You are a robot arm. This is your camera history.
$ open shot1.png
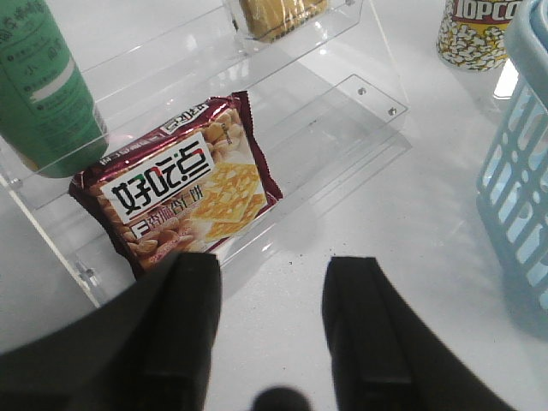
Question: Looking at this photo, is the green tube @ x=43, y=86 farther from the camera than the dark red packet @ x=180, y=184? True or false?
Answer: false

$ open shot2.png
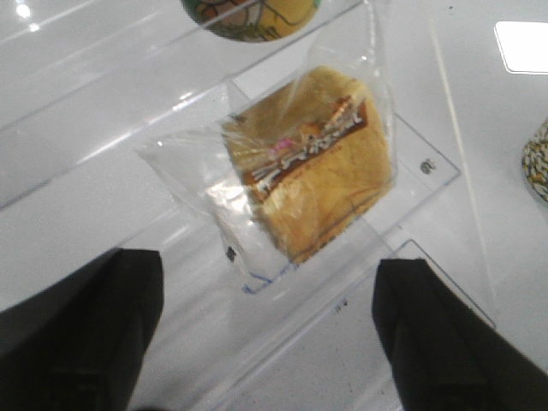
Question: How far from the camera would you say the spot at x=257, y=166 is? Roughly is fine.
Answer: about 0.18 m

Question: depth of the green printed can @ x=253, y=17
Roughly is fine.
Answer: about 0.17 m

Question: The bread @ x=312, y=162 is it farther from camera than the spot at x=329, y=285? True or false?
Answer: false

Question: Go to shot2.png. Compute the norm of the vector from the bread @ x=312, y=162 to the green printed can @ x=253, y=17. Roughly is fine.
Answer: about 0.06 m

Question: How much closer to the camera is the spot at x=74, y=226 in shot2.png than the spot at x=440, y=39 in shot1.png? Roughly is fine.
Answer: 0.19 m

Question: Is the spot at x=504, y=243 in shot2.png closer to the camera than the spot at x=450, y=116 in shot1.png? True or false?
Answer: true

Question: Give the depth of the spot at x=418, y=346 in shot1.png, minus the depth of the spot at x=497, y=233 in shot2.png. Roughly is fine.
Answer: -0.27 m

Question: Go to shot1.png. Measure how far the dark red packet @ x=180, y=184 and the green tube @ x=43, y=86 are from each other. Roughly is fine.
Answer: about 0.11 m

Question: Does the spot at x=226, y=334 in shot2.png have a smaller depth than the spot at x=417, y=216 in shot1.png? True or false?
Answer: true

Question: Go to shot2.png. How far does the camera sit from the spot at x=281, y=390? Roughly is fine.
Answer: about 0.29 m

